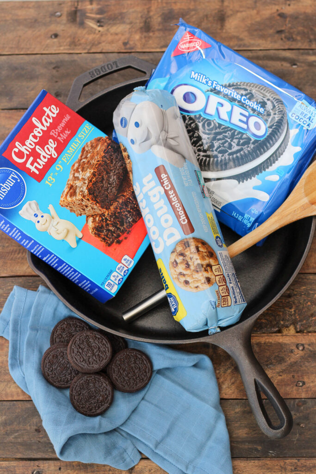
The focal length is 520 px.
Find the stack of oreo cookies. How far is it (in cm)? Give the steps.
Pixel: (92, 365)
Opposite edges: (48, 348), (144, 386)
Apparent span = √((144 - 48)² + (386 - 348)²) = 103 px
Actual span ≈ 11.5 cm
Depth = focal length · actual span / apparent span = 520 · 11.5 / 103 = 58.1 cm
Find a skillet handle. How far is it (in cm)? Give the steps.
Pixel: (257, 383)
Opposite edges: (232, 328), (283, 437)
Apparent span = √((283 - 232)² + (437 - 328)²) = 120 px
Actual span ≈ 11.8 cm
Depth = focal length · actual span / apparent span = 520 · 11.8 / 120 = 51.1 cm
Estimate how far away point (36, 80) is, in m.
0.64
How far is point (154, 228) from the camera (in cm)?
51.7
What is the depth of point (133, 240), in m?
0.55
